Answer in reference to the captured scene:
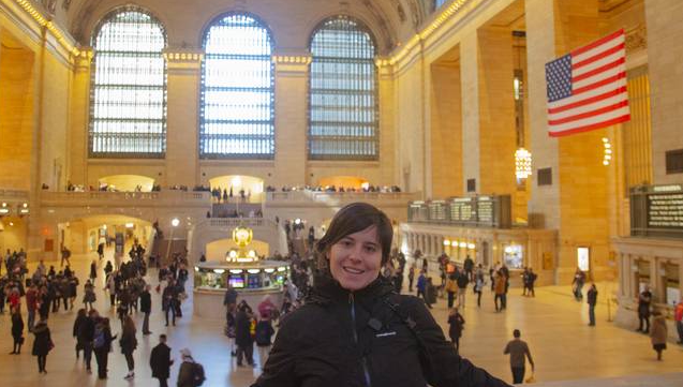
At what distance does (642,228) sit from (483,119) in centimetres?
1383

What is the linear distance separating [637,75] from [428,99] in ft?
36.7

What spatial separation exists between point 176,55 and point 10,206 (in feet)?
54.5

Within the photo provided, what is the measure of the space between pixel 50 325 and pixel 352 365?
43.7 ft

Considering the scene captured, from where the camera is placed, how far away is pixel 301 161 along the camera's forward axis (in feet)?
131

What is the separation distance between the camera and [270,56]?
40104mm

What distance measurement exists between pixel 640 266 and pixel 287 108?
30534 mm

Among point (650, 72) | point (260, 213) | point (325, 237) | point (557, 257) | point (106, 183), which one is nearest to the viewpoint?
point (325, 237)

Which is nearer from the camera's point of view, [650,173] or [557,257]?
[557,257]

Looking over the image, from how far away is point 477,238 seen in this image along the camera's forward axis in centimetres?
2128

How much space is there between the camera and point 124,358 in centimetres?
985

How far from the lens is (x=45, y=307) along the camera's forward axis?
11570mm

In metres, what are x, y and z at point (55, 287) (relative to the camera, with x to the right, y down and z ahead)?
(-7.62, 2.51, 14.02)

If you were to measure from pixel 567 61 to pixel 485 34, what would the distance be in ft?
34.4

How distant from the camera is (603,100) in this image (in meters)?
14.6

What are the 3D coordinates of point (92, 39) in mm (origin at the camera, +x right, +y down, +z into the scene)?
(-17761, -11012, 38115)

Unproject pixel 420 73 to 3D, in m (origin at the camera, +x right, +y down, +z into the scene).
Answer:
(4.91, -7.43, 33.31)

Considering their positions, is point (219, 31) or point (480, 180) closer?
point (480, 180)

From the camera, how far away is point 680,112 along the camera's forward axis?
46.6 feet

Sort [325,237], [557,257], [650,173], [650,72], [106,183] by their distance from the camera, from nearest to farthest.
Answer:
[325,237]
[650,72]
[557,257]
[650,173]
[106,183]

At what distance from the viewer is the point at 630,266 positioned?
12.6 meters

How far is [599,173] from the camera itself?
64.9 ft

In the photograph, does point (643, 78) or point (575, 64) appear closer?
point (575, 64)
